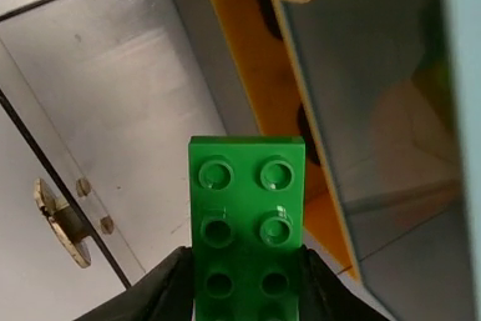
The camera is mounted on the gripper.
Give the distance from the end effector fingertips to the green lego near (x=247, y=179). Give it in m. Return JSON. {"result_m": 0.027}
